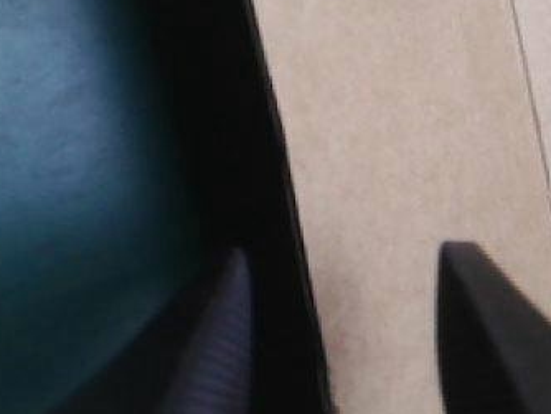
closest to cam between point [129, 391] and point [439, 315]? Answer in a sentence.
=> In the comparison between point [129, 391] and point [439, 315], the closer to the camera is point [129, 391].
From the camera, how far is point [182, 385] in cm? Roughly is fine. Tell me briefly.
=> The distance from the camera to point [182, 385] is 9 cm.
What's the camera depth reading for point [197, 395] in cm? Roughly is fine. Tell me briefly.
=> The picture puts point [197, 395] at a depth of 9 cm.
How much larger is the depth of point [459, 371] than that of point [145, 386] in cm? Roughly is fine. Answer in a sentence.
=> Measured from the camera, point [459, 371] sits behind point [145, 386] by 3 cm.
Can you tell how far point [477, 317] is from the camera in cm? Roughly is fine. Tell me briefly.
=> The picture puts point [477, 317] at a depth of 10 cm.
Find the real distance, not the image one, between point [459, 371] and point [182, 385]. Answer in cm. Roughly is fine. Answer in a sentence.
=> The segment joining point [459, 371] and point [182, 385] has a length of 4 cm.
